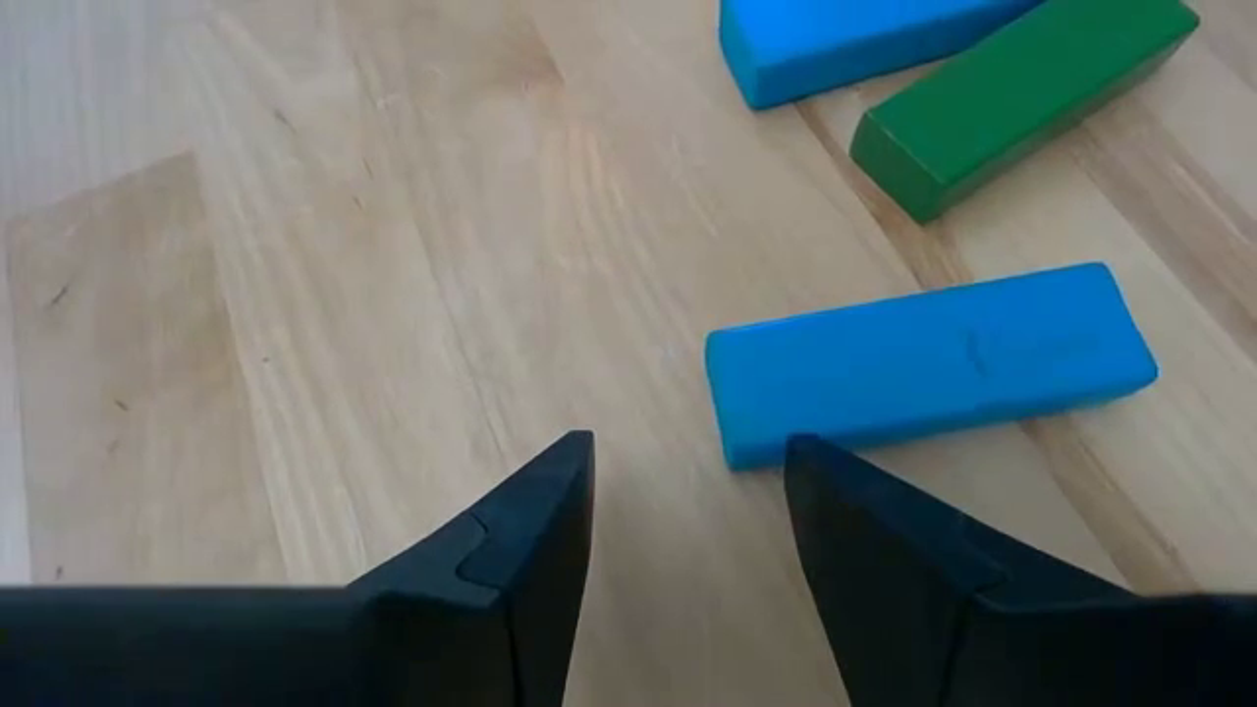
How broad is the blue bar at x=933, y=364 in inches? Leave out the unit.

1.0

Give the true size of the blue bar at x=933, y=364 along its longest axis. In inches, please. Leave out the unit.

3.0

